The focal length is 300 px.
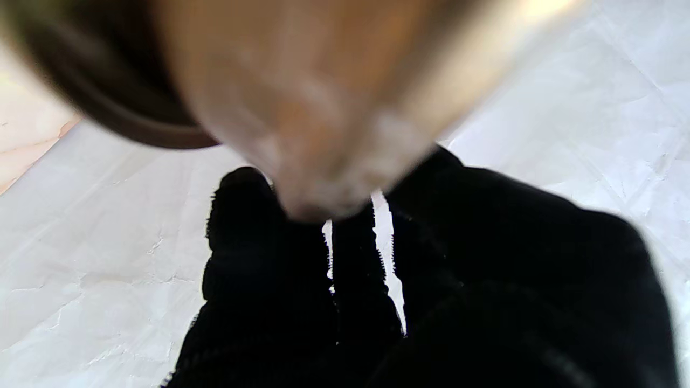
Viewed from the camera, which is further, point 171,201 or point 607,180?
point 607,180

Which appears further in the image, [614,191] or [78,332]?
[614,191]

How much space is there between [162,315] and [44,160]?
164 millimetres

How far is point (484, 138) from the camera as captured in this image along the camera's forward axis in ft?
0.954

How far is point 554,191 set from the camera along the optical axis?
0.300 m

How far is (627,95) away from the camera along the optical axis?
319 millimetres

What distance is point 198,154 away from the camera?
0.817ft

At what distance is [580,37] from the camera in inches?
12.50

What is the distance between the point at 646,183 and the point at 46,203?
0.572 meters

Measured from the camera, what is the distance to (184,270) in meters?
0.233

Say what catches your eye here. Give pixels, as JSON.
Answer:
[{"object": "tin", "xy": [301, 91]}]

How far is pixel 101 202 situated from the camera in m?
0.237

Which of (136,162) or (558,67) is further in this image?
(558,67)

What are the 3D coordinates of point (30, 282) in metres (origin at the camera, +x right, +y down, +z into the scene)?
(-0.252, 0.072, 0.228)

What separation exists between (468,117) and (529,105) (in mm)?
71

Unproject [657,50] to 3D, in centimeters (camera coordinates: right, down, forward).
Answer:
(35.0, -16.0, 32.7)

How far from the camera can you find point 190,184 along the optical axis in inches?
9.64

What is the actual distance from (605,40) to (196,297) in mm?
484
